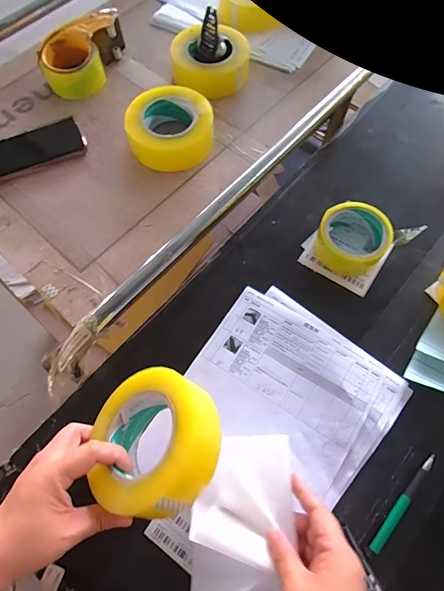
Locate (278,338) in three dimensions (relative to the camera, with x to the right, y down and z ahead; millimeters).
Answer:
(73, 57, 477)

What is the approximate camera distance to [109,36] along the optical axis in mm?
612

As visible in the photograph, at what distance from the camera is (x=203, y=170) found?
1.811 ft

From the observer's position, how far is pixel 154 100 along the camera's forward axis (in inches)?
21.61

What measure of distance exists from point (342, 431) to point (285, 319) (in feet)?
0.495

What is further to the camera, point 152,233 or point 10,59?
point 10,59

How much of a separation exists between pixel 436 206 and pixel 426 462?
1.219 feet

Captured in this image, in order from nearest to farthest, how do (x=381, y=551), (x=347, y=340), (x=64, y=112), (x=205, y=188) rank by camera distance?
(x=381, y=551) → (x=347, y=340) → (x=205, y=188) → (x=64, y=112)

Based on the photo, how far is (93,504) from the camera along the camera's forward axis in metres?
0.332

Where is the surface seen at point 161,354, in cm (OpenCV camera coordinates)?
(-7.9, 7.7, 47.8)

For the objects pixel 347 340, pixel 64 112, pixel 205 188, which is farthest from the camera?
pixel 64 112

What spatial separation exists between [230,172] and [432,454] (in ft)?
1.496

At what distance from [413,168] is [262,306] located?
358 mm

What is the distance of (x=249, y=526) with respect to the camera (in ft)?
1.182

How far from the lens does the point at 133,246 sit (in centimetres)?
50.6

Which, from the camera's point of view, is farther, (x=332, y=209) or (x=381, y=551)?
(x=332, y=209)

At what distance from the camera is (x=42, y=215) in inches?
20.60

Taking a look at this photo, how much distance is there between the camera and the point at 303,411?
44.2cm

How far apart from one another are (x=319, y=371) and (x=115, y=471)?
0.259 metres

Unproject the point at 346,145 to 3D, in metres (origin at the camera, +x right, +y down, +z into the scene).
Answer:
(0.211, -0.254, 0.616)

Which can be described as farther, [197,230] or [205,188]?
[205,188]

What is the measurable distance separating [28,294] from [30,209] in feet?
0.977

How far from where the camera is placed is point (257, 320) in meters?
0.488
